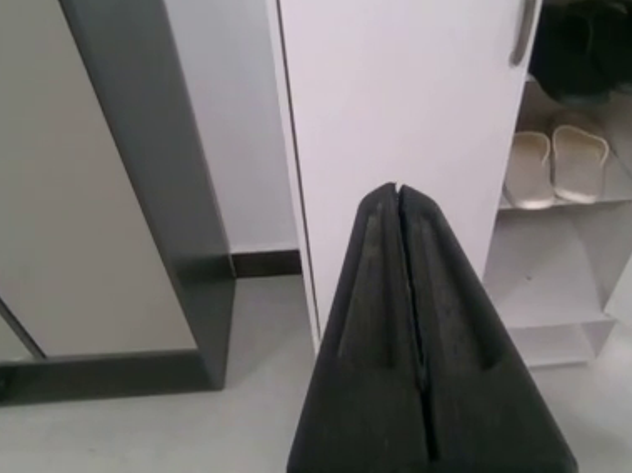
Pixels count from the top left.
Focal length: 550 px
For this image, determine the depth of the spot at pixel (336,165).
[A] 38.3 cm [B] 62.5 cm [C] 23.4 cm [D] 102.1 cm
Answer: [B] 62.5 cm
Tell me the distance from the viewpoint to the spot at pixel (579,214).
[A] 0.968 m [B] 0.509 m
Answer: [A] 0.968 m
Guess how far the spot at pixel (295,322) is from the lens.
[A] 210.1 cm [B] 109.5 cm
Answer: [B] 109.5 cm
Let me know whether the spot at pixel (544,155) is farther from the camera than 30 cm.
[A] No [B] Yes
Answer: [B] Yes
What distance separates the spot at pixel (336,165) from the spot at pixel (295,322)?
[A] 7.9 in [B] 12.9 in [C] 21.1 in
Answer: [C] 21.1 in
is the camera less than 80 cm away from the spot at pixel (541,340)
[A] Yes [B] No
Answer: [B] No
